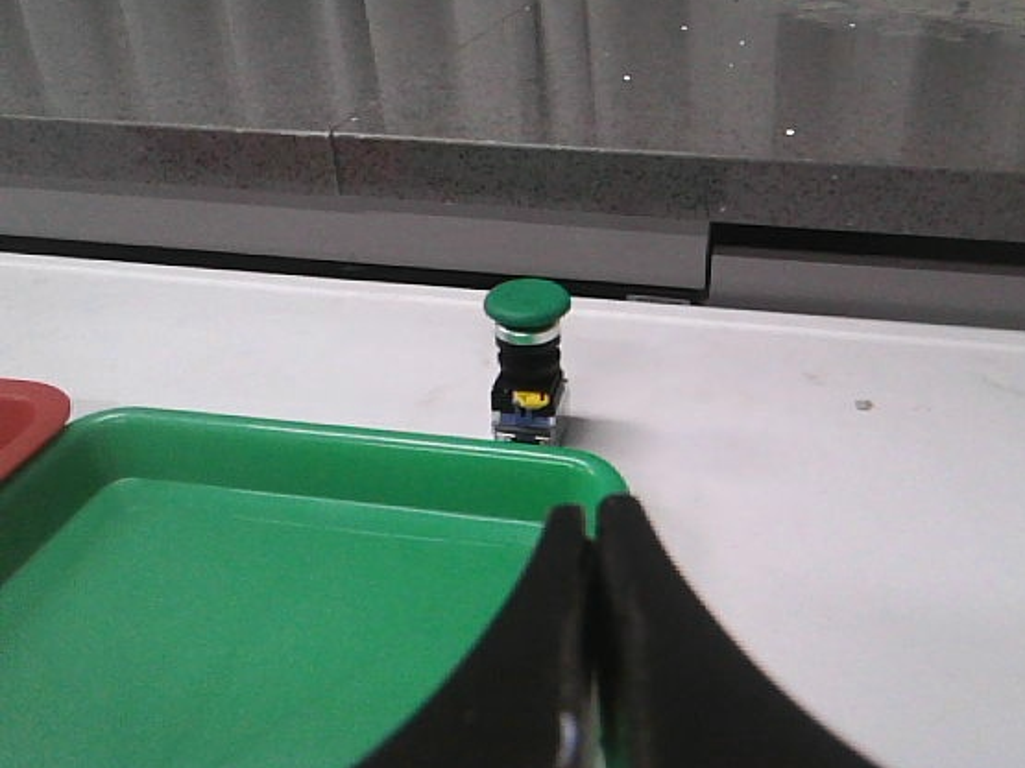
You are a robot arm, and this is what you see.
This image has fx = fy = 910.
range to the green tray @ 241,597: 34.6 centimetres
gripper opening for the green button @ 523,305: 3.7 centimetres
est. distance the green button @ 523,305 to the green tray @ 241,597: 15.9 centimetres
